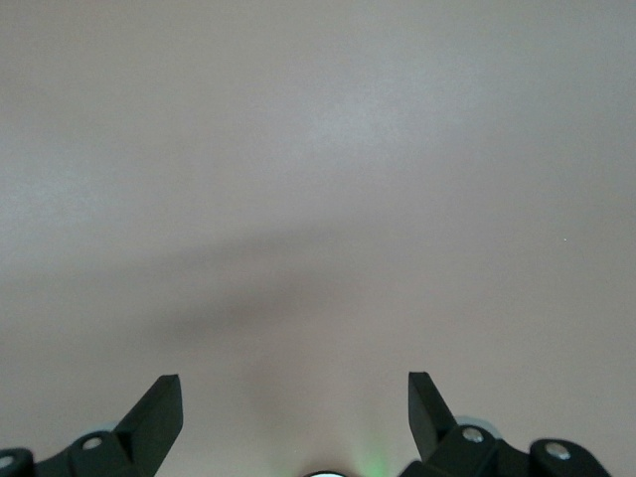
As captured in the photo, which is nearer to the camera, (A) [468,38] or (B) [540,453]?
(B) [540,453]

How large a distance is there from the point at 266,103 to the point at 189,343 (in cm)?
41.7

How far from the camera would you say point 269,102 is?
1.932 ft

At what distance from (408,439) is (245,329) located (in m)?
0.353

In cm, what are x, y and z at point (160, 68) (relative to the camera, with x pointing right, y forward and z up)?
(-24.4, 58.2, 26.2)

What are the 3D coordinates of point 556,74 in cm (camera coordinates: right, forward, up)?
(35.8, 57.8, 25.2)

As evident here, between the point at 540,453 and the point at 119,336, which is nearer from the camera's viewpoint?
the point at 540,453

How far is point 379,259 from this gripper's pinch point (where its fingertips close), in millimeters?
478

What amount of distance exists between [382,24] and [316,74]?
0.395 feet

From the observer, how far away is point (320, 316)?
64.6 cm

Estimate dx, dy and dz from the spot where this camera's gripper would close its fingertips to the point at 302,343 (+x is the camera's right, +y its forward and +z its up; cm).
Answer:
(-2.0, 49.1, -11.6)

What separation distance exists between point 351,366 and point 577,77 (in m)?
0.581

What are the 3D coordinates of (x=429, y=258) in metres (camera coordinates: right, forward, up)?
(0.178, 0.628, -0.031)

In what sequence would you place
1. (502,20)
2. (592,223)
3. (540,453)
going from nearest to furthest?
(540,453) < (502,20) < (592,223)

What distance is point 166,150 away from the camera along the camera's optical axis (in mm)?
602

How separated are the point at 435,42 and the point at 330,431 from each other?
0.667 metres

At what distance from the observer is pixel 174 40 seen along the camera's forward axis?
57.5cm

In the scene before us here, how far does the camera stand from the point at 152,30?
573 millimetres

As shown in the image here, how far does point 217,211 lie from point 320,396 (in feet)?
1.194

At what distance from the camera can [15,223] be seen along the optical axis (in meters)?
0.622

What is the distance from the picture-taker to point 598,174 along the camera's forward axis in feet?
1.979

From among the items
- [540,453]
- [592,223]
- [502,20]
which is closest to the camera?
[540,453]

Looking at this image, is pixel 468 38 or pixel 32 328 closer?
pixel 468 38

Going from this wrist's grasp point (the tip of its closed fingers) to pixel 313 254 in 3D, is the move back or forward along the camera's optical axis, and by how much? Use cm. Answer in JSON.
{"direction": "forward", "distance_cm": 46.4}

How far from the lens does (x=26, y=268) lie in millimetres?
635

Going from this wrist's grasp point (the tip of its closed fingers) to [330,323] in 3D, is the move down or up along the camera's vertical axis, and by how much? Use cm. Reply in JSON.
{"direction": "down", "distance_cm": 8.1}

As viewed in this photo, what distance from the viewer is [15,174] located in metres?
0.609
